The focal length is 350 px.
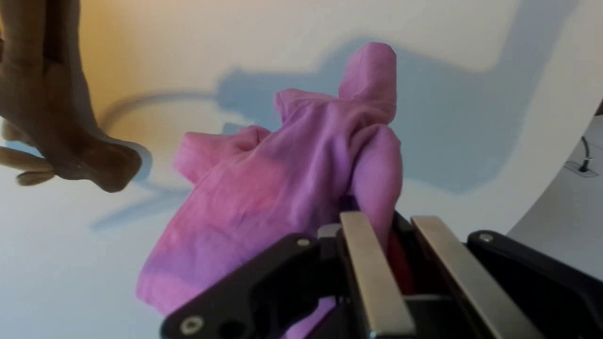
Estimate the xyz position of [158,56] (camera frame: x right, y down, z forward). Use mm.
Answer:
(-131, -104, 313)

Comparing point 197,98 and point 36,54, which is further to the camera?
point 197,98

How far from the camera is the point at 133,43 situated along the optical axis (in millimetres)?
304

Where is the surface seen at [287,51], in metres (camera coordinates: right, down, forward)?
(-0.016, -0.116, 0.334)

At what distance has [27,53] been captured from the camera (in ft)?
0.784

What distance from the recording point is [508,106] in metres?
0.419

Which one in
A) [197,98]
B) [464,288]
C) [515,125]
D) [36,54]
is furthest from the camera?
[515,125]

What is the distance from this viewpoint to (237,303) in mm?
86

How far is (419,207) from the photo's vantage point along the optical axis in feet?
1.568

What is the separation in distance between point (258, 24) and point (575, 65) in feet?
1.216

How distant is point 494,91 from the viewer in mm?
404

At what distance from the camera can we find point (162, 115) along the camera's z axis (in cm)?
34.1

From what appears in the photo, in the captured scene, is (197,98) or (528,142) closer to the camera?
(197,98)

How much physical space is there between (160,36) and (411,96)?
0.262 meters

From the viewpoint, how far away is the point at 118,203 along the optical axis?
381mm

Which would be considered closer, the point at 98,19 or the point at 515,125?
the point at 98,19

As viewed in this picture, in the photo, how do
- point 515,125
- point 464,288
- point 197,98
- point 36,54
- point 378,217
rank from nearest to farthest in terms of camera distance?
point 464,288, point 378,217, point 36,54, point 197,98, point 515,125

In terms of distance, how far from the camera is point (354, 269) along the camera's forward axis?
95mm

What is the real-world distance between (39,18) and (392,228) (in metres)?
0.266

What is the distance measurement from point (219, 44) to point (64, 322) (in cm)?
41.9

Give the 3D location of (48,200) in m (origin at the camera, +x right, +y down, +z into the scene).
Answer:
(-0.267, 0.031, 0.362)

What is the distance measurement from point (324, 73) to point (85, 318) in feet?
1.454

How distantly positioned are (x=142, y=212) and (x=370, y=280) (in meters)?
0.364
